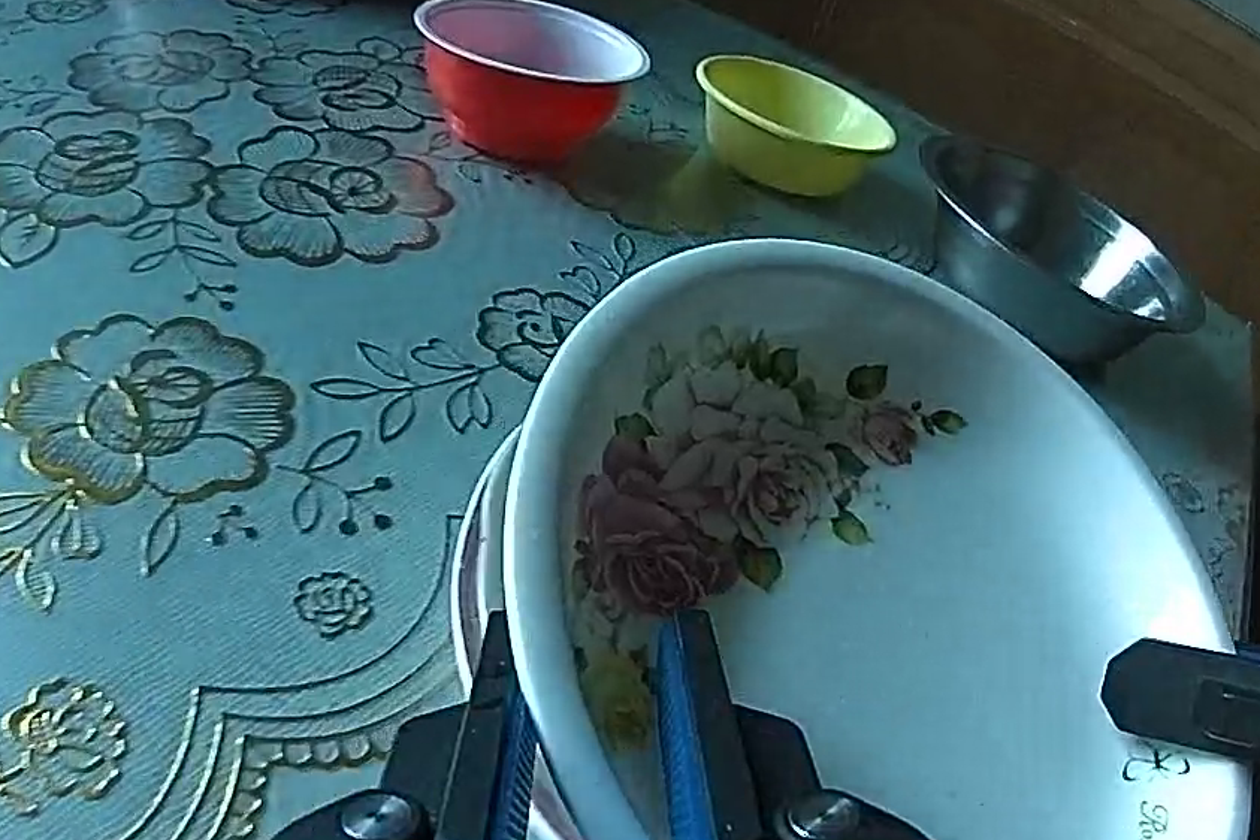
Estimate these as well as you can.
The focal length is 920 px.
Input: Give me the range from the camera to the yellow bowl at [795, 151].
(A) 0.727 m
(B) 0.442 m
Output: (B)
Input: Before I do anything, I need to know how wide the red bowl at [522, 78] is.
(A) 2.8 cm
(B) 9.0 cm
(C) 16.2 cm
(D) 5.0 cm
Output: (B)
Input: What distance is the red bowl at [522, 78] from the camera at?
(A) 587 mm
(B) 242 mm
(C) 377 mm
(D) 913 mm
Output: (C)
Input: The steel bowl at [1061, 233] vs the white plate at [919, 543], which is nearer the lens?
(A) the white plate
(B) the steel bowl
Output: (A)
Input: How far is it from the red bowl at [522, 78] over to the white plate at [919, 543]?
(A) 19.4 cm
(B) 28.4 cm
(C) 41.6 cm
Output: (B)
